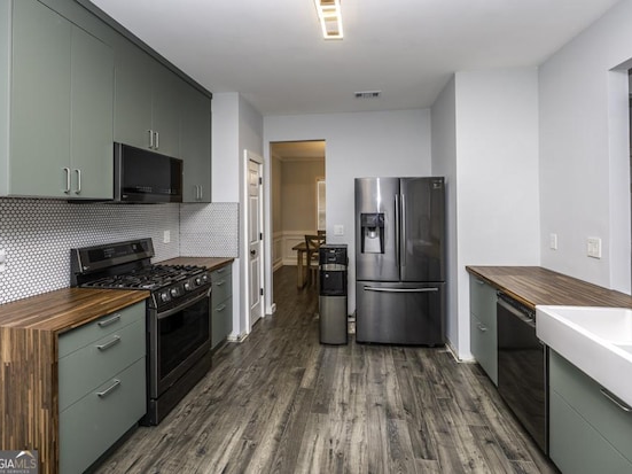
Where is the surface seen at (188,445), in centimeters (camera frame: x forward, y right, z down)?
(207, -73, 121)

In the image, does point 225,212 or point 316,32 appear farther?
point 225,212

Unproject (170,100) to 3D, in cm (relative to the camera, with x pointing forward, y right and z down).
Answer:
(303, -123, -115)

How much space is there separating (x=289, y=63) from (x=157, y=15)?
1043 mm

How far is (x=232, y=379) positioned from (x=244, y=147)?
7.80ft

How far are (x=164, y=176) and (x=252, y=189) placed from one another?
4.83 ft

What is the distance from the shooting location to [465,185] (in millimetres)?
3097

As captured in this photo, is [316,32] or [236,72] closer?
[316,32]

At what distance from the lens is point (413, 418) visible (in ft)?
7.48

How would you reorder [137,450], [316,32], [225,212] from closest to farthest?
[137,450], [316,32], [225,212]

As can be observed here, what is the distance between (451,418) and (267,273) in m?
2.94

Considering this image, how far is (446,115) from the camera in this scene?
345 centimetres

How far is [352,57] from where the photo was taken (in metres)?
2.84

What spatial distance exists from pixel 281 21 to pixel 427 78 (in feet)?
5.28

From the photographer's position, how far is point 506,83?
9.92ft

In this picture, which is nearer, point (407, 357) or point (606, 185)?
point (606, 185)

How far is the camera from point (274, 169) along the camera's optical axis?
814cm

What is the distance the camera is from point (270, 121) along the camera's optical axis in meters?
4.59

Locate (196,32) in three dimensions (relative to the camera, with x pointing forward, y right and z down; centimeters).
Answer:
(249, -83, -142)

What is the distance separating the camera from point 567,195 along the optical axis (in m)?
2.55

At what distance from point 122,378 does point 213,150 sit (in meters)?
2.45

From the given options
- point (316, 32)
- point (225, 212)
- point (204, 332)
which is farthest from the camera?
point (225, 212)

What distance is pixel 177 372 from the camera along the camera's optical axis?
2501 millimetres
